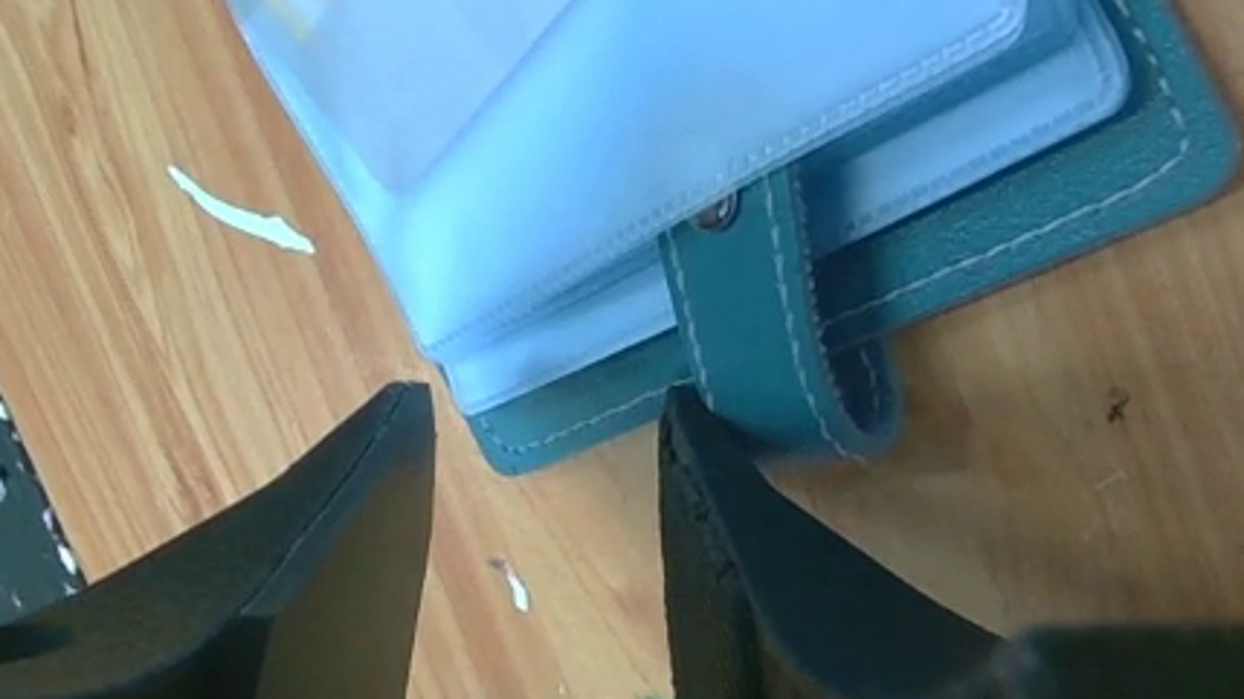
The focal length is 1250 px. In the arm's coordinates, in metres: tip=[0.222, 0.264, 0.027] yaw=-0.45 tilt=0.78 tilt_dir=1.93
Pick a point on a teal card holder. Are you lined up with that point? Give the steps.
Teal card holder: pixel (790, 314)
Spot straight below the gripper: (556, 399)
Offset right in the image ≈ 0.035 m
Offset up in the image ≈ 0.024 m
Image right, in the arm's axes = (cos(yaw), sin(yaw)) = (cos(-0.45), sin(-0.45)) = (0.900, -0.435)
Image up, in the arm's axes = (-sin(yaw), cos(yaw)) = (0.435, 0.900)
Move = offset right · image right + offset up · image up = 0.035 · (0.900, -0.435) + 0.024 · (0.435, 0.900) = (0.042, 0.006) m
New position = tip + move = (0.222, 0.264) + (0.042, 0.006) = (0.264, 0.270) m
Length of the move = √(0.042² + 0.006²) = 0.042 m
Lined up (within 0.02 m)? 0.042 ≥ 0.02, so no
